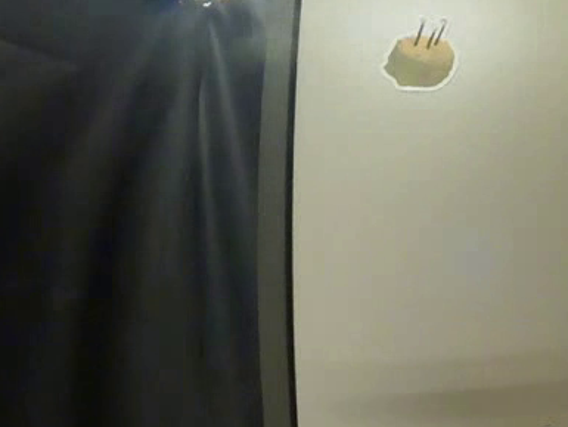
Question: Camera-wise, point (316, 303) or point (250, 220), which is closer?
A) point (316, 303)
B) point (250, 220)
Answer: A

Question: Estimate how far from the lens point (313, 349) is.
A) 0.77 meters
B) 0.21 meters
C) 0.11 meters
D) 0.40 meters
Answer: B

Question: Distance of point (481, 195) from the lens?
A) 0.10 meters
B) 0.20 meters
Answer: B

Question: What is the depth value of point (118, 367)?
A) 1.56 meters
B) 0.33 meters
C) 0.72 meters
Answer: C

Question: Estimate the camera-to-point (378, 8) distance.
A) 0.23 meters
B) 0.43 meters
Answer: A

